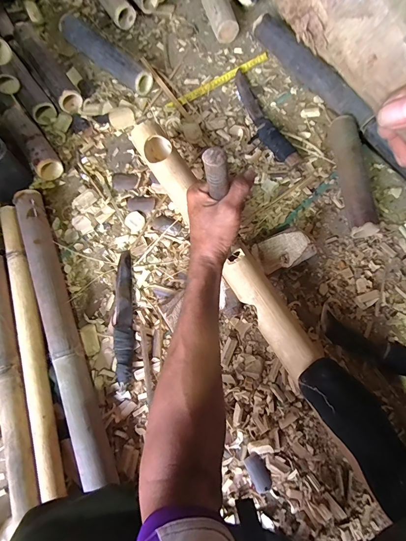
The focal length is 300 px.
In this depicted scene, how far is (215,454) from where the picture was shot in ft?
0.975

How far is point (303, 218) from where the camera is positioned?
655 millimetres

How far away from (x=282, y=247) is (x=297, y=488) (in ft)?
1.424

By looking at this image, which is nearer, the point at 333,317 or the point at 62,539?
the point at 62,539

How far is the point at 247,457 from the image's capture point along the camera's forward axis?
0.547 meters

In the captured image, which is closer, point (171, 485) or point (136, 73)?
point (171, 485)

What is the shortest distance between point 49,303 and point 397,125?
0.578 meters

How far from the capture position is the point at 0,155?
0.560m

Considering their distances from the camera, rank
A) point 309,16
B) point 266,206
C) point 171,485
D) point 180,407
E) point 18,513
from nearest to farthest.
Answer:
point 309,16, point 171,485, point 180,407, point 18,513, point 266,206

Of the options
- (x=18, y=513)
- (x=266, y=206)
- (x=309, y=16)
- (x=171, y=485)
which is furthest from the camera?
(x=266, y=206)

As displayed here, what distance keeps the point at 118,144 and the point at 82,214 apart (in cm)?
19.4

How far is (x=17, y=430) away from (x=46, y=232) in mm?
366

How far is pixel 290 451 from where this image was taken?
1.797 feet

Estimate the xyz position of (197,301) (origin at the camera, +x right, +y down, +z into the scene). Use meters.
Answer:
(-0.006, 0.036, 0.345)

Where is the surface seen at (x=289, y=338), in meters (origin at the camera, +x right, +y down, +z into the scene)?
(0.145, 0.113, 0.506)

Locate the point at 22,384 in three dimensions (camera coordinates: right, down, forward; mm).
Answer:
(-327, 207, 547)

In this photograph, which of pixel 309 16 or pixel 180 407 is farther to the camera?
pixel 180 407

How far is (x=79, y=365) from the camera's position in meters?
0.546

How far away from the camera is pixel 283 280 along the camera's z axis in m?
0.625

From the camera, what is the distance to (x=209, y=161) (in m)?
0.313

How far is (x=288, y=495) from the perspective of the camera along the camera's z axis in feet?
1.743

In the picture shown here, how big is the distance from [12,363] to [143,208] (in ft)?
1.276

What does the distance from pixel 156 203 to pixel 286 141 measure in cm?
32.0
